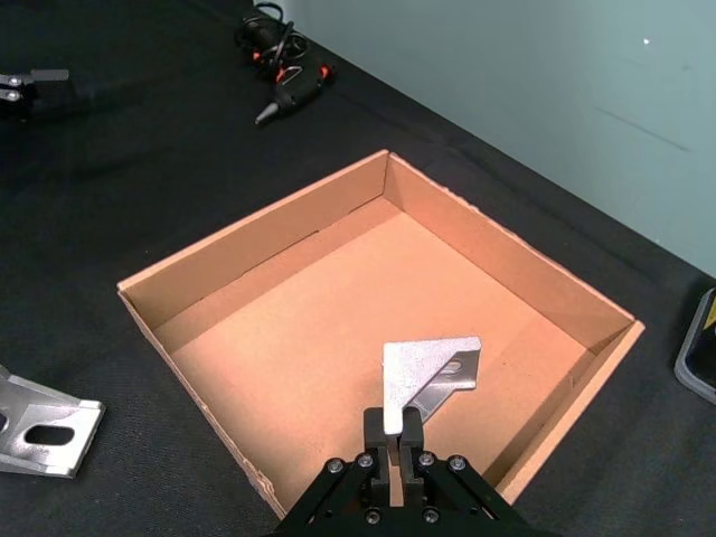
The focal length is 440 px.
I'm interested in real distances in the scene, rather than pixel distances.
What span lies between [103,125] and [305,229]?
0.221m

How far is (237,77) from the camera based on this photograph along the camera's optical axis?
0.454m

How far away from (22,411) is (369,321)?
183 mm

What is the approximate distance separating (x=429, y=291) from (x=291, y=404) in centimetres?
11.6

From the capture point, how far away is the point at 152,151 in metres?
0.363

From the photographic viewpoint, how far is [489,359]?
262 mm

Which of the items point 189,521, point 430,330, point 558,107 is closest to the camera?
point 189,521

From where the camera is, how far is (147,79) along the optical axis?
43.6 centimetres

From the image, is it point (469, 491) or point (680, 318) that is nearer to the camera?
point (469, 491)

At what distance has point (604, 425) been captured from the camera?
243mm

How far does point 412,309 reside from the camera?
0.923 ft

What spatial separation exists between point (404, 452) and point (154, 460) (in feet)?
0.444

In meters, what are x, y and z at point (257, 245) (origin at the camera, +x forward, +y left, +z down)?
(0.280, 0.063, -0.015)

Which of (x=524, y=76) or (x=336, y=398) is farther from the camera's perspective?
(x=524, y=76)

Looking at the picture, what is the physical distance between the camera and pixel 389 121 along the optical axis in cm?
42.4

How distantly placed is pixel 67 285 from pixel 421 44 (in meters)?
0.690

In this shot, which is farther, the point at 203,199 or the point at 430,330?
the point at 203,199

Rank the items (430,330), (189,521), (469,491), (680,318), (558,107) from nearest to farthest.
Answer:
(469,491) < (189,521) < (430,330) < (680,318) < (558,107)

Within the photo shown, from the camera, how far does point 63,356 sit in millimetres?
240

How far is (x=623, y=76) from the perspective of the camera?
543 millimetres

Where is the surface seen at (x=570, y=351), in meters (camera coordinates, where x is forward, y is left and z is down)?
(0.271, -0.132, 0.051)

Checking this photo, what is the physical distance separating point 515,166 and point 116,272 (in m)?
0.328

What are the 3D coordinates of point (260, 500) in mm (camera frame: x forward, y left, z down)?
(203, 45, 107)
